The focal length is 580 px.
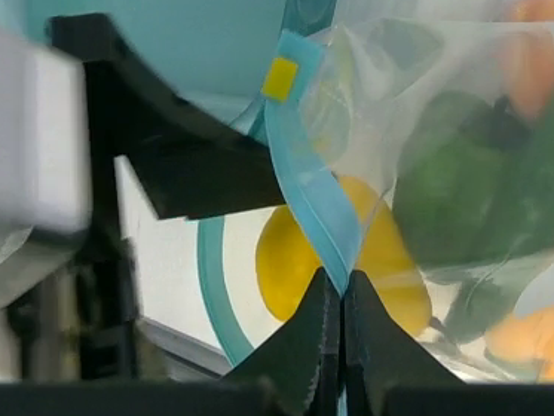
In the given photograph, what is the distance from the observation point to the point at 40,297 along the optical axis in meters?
0.149

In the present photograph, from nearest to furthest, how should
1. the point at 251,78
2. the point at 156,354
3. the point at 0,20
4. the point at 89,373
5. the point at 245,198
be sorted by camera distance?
the point at 89,373
the point at 156,354
the point at 245,198
the point at 251,78
the point at 0,20

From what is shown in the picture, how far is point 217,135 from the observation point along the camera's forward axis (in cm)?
21.0

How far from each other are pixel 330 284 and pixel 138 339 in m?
0.080

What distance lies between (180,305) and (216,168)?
0.280 meters

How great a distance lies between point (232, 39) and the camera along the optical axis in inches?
16.21

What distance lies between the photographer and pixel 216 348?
468 millimetres

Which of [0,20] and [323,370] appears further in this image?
[0,20]

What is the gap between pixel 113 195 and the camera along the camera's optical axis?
0.192 meters

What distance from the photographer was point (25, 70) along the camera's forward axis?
105 mm

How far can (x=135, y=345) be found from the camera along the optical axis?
0.182 m

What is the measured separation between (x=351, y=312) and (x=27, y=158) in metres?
0.063

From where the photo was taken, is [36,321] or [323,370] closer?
[323,370]

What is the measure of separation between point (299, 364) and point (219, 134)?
0.448 ft

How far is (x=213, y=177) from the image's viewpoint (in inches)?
8.95

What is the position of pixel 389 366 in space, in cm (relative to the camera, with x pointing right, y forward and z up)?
(1.7, 8.4, -2.3)

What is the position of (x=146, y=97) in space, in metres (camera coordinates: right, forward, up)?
(-0.040, 0.185, 0.034)
